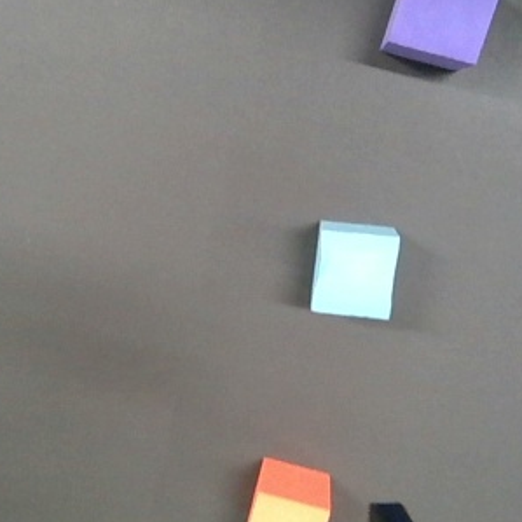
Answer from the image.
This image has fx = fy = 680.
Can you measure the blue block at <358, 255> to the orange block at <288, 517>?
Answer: 0.221 m
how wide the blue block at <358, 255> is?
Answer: 0.055 m
